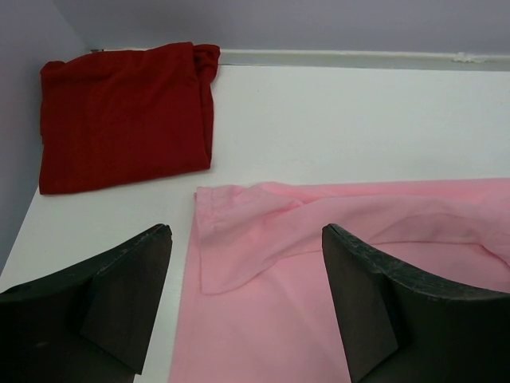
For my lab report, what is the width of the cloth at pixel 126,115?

24.7cm wide.

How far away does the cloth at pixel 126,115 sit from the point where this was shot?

Its depth is about 43.8cm.

